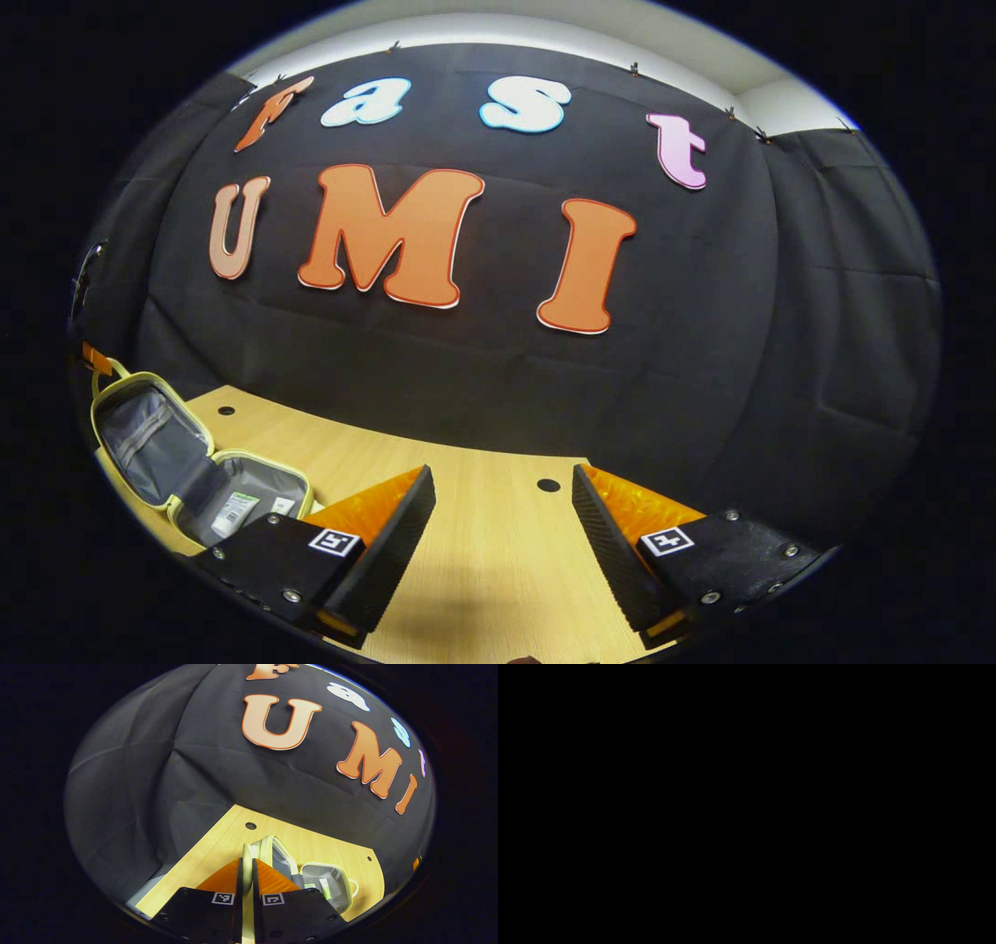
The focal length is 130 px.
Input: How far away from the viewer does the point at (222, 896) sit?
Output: The point at (222, 896) sits about 6.2 centimeters away.
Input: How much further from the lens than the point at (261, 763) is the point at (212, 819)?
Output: Approximately 22.0 centimeters.
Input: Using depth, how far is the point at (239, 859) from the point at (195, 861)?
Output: Around 31.1 centimeters, point to point.
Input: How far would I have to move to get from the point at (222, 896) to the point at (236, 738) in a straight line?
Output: roughly 61.7 centimeters
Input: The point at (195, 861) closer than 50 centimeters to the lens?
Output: Yep
